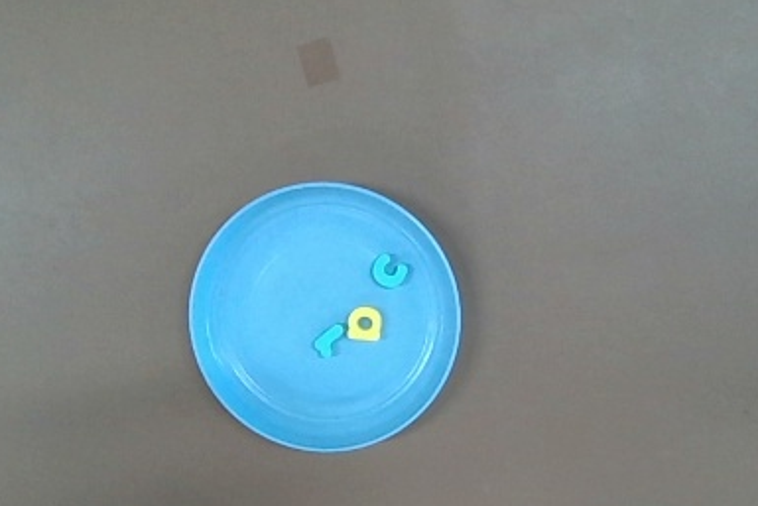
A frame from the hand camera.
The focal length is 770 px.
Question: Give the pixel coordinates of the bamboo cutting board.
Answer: no bamboo cutting board in view

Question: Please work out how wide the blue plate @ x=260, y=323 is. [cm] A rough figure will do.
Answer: approximately 20 cm

